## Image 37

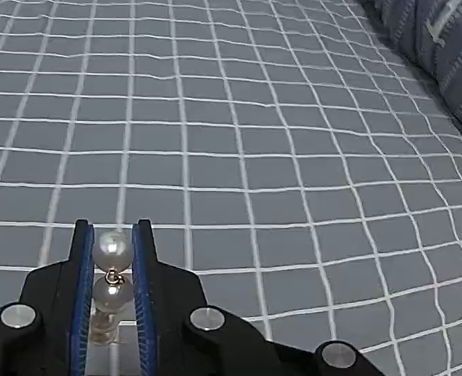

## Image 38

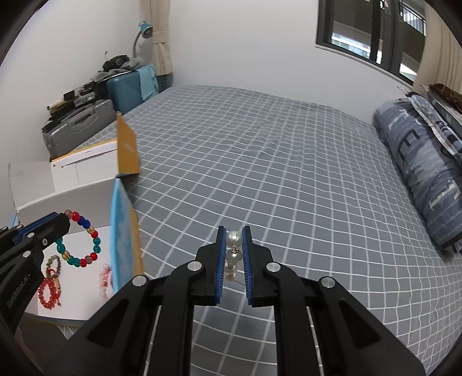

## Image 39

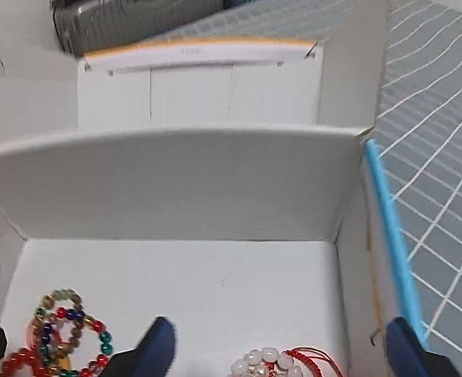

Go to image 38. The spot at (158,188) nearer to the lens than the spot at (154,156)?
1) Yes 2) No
1
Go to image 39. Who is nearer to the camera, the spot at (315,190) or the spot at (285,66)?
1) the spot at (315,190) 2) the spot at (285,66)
1
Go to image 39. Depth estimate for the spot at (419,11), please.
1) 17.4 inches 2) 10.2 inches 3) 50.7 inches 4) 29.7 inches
4
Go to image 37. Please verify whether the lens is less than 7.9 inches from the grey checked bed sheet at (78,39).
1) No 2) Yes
1
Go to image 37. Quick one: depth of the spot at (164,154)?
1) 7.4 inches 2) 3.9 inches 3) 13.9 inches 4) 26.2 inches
3
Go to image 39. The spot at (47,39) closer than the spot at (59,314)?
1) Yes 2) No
2
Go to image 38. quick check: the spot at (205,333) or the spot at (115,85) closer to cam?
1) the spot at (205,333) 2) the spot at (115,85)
1
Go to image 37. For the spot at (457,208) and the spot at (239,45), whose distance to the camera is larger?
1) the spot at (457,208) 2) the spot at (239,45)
2
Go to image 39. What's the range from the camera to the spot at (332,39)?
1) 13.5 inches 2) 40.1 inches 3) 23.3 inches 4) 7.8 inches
1
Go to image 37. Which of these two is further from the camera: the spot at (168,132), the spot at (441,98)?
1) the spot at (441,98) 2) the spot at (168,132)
1
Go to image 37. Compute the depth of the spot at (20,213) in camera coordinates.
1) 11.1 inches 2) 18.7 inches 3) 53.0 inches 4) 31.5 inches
1
